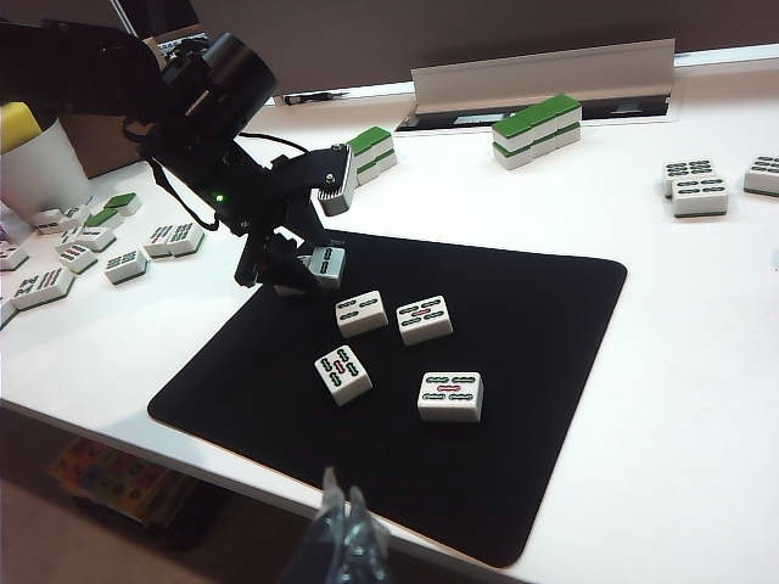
How far in front of the end effector tip, along its axis, is the white tile @ <342, 371>?
Around 0.285 m forward.
Please report the left/right offset of the white tile @ <342, 371> from the gripper.
It's 0.041 m left.
